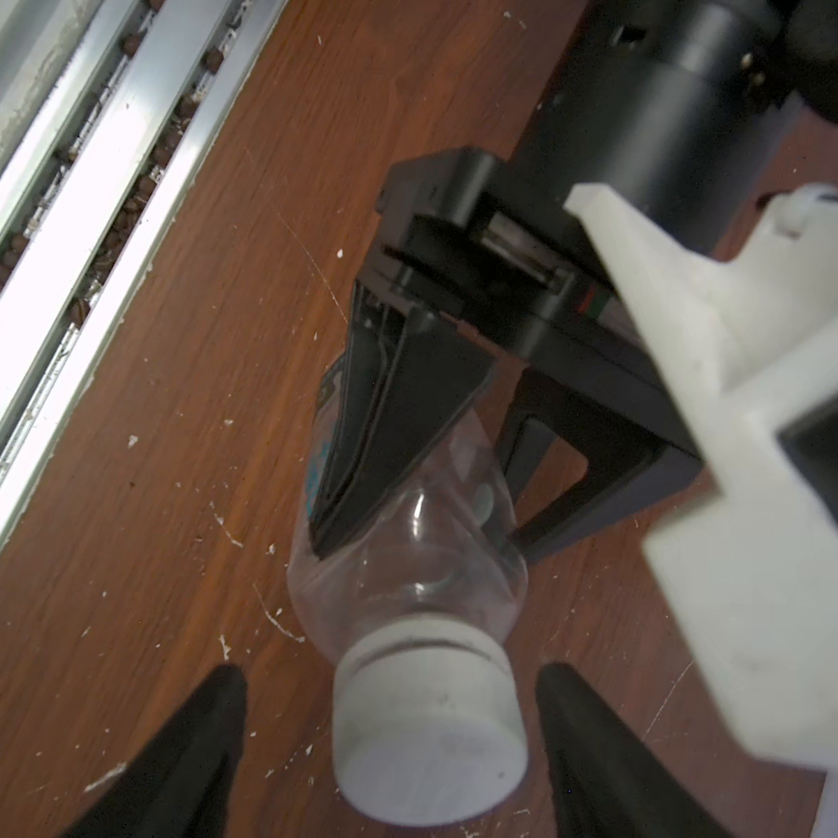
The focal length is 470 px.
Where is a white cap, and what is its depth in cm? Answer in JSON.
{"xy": [427, 717], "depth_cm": 9.0}
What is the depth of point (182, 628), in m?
0.224
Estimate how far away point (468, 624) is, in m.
0.104
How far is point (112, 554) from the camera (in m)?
0.211
